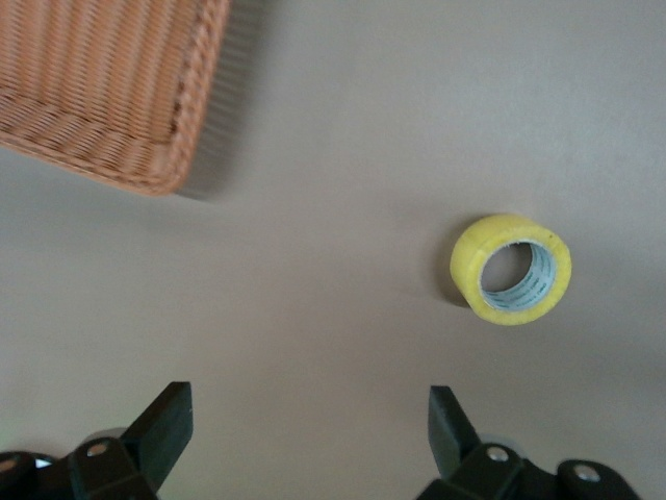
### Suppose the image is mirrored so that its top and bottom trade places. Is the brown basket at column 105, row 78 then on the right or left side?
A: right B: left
B: left

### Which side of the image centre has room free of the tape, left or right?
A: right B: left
B: left

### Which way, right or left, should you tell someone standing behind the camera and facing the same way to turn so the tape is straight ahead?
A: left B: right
B: right

